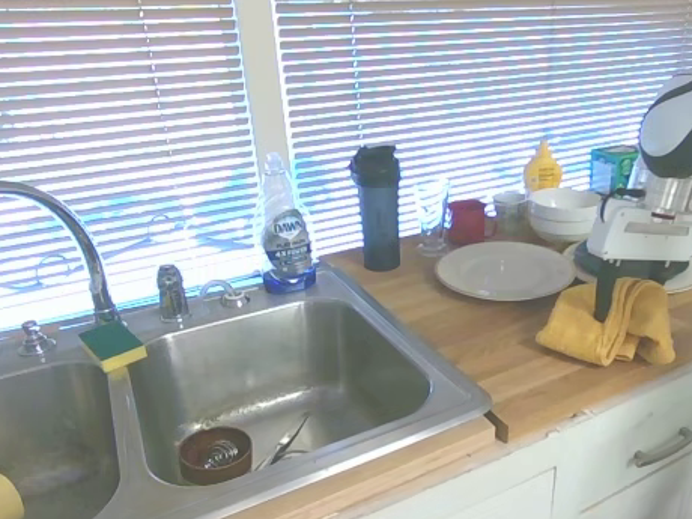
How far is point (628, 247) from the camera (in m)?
0.830
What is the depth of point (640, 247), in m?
0.842
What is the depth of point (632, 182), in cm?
83.6
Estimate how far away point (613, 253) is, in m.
0.821
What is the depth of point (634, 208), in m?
0.810
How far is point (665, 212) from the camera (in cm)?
82.5
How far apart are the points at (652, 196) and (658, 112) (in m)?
0.150
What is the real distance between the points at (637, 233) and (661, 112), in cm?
19.3
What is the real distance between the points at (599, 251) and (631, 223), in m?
0.060
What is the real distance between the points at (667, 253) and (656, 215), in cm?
7.7
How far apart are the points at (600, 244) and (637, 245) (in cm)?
6.5
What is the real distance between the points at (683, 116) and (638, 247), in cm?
22.2
